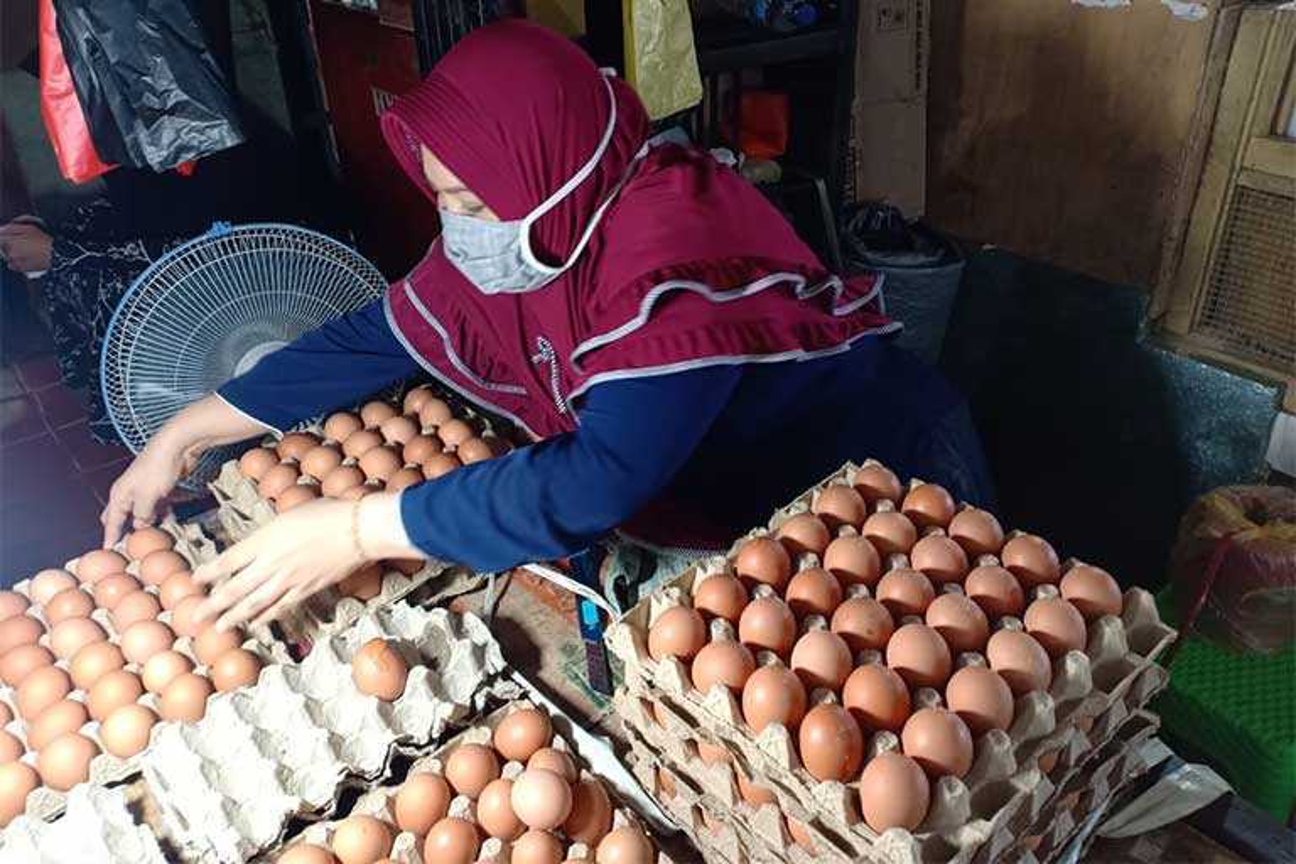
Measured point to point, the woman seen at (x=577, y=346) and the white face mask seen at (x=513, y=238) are 11 cm apart.
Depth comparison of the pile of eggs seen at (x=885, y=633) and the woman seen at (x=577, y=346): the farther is the woman.
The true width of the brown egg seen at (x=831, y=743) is 4 cm.
